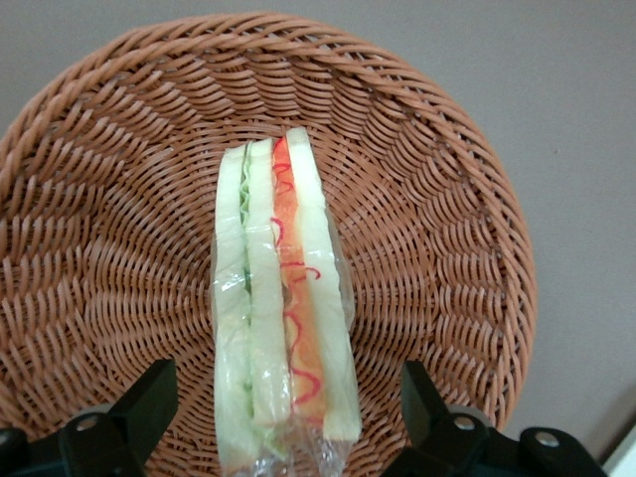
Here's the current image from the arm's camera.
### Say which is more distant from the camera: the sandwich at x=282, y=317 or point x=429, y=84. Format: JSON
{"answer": "point x=429, y=84"}

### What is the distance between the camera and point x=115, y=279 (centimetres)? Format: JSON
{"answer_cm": 23.7}

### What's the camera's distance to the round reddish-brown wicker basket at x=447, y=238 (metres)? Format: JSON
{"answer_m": 0.220}

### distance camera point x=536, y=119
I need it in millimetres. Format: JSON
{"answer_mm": 237}

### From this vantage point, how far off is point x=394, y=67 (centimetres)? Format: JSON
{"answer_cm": 17.6}

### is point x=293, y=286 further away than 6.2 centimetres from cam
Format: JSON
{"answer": true}

